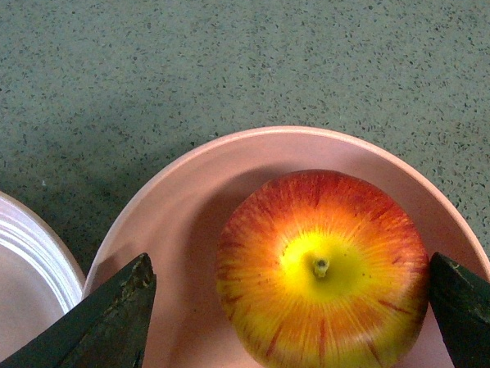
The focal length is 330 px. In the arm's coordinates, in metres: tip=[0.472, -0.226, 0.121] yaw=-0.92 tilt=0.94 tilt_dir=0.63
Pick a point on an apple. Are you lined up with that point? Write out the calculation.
Apple: at (323, 274)
Spot straight below the gripper: (283, 258)
Gap right in the picture ≈ 0.010 m
Gap up in the picture ≈ -0.007 m
Picture right, in the arm's axes = (cos(yaw), sin(yaw)) = (cos(-0.92), sin(-0.92)) = (0.606, -0.796)
Picture up, in the arm's axes = (-sin(yaw), cos(yaw)) = (0.796, 0.606)
Move = gap right × picture right + gap up × picture up = 0.010 × (0.606, -0.796) + (-0.007) × (0.796, 0.606) = (0.000, -0.012) m
Target = tip + move = (0.472, -0.226) + (0.000, -0.012) = (0.472, -0.238) m
Length of the move = √(0.000² + (-0.012)²) = 0.012 m
Lined up (within 0.02 m)? 0.012 < 0.02, so yes
